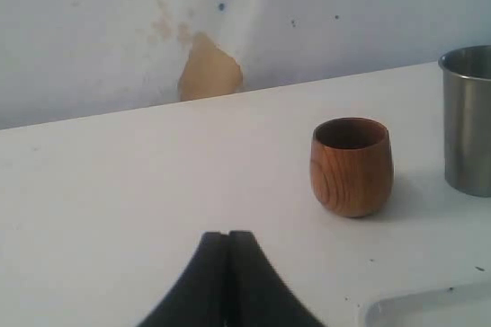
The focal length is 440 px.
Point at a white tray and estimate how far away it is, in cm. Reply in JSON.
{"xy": [383, 314], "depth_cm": 31.4}
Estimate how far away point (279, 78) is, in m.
0.76
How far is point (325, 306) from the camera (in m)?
0.33
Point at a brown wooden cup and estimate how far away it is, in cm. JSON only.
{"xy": [352, 168], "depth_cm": 37.8}
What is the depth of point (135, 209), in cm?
47.6
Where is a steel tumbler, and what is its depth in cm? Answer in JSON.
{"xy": [477, 122], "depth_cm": 37.4}
